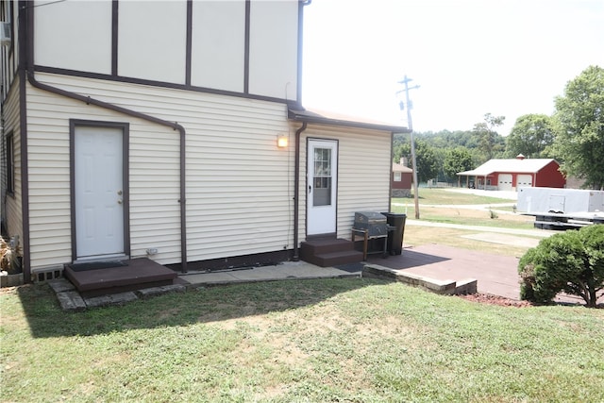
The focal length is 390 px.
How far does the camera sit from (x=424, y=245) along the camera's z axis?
10.2m

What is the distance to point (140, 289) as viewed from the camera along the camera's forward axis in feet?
16.6

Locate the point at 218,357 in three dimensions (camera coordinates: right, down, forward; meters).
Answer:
(-0.68, 1.27, 3.20)

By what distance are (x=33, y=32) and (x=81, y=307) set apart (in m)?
3.61

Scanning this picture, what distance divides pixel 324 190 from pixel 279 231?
4.57 ft

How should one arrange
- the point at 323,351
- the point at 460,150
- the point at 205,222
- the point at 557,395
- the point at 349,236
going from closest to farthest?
the point at 557,395 < the point at 323,351 < the point at 205,222 < the point at 349,236 < the point at 460,150

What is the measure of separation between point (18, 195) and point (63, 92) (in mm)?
1825

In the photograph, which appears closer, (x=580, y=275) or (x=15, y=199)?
(x=580, y=275)

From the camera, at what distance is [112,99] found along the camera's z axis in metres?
5.72

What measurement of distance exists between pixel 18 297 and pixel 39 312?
2.49 feet

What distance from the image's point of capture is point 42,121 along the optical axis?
17.1 feet

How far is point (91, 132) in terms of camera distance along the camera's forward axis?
18.5 feet

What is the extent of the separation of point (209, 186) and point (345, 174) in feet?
10.4

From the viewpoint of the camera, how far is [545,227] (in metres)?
15.8

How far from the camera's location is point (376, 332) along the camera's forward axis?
12.6 feet

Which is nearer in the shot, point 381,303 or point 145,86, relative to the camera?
point 381,303

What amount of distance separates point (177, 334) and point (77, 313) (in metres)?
1.35

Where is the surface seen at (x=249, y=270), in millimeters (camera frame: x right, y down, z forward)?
(-914, 1203, 6840)

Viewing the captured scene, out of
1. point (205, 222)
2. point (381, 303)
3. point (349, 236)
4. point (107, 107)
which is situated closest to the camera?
point (381, 303)

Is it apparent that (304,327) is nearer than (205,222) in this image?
Yes

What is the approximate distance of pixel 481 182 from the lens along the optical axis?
57.9 metres

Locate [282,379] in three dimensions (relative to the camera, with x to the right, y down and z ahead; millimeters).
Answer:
(-142, 1313, 2883)

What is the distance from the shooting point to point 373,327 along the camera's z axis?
399 cm
